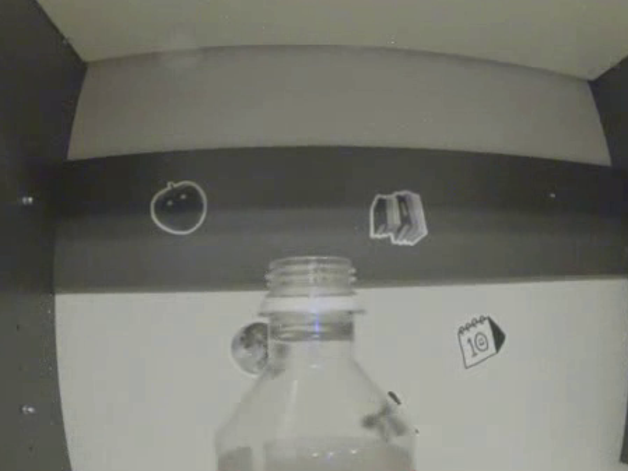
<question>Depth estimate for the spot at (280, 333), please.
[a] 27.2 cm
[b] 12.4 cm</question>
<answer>[b]</answer>
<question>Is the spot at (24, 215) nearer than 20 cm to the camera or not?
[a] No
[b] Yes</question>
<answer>[a]</answer>
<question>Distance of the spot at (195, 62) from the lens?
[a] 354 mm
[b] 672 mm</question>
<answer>[a]</answer>
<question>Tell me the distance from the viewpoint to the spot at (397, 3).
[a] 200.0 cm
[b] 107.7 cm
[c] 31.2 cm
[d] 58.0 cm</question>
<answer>[c]</answer>
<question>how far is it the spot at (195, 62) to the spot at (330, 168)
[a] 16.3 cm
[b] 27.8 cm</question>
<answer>[a]</answer>
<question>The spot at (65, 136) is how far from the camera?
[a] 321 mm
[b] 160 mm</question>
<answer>[a]</answer>
